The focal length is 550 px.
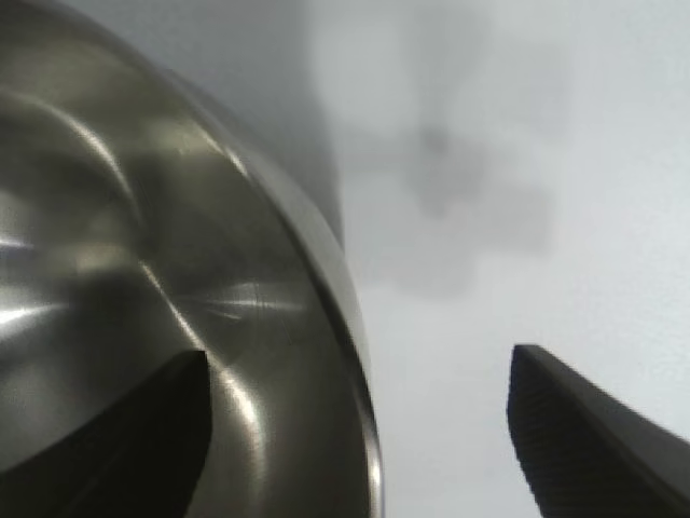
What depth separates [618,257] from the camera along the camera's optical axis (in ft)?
0.59

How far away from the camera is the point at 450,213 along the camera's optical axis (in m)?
0.19

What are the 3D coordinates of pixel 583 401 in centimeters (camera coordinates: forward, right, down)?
(9.2, 3.9, 2.6)

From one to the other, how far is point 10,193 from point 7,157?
0.01m

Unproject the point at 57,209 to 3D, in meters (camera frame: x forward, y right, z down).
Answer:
(0.207, -0.108, -0.013)

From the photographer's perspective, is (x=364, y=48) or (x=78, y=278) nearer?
(x=364, y=48)

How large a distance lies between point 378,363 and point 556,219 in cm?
8.0

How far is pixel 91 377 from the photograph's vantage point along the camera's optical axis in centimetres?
21.6

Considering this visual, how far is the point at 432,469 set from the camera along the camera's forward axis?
21.0cm

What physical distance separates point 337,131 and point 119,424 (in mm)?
126

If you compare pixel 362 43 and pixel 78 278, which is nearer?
pixel 362 43

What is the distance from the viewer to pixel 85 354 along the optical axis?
216 mm

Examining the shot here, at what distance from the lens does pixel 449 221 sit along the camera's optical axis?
7.43 inches

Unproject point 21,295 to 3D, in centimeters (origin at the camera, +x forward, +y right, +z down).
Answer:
(21.4, -12.5, 1.9)

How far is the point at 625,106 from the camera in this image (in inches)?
6.76

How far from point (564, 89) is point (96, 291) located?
0.592ft

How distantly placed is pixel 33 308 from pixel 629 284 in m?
0.21

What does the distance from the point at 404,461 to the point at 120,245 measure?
0.14m

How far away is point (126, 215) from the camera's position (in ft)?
0.67

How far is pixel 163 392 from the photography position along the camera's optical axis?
0.10m
